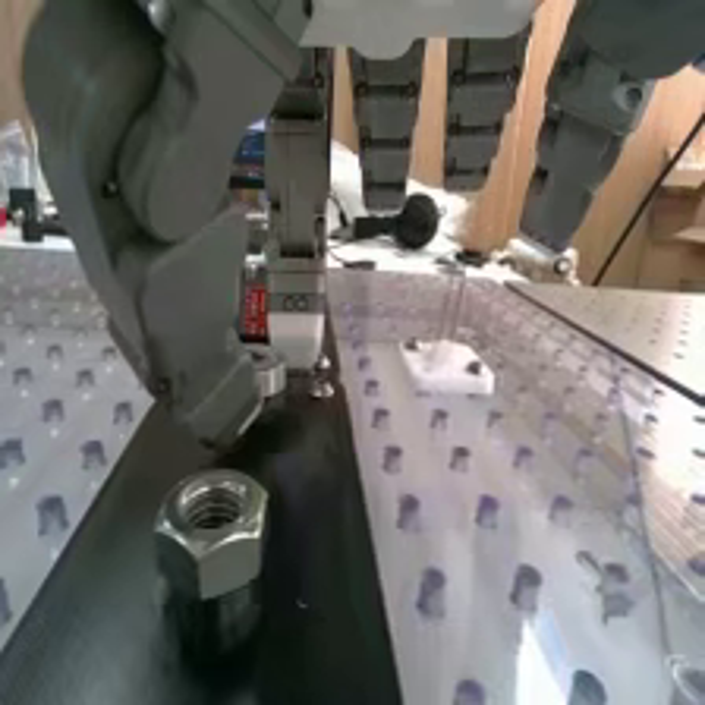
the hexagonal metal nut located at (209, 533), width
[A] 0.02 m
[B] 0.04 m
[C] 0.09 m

A

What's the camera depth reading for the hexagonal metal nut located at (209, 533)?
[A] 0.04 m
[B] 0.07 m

B

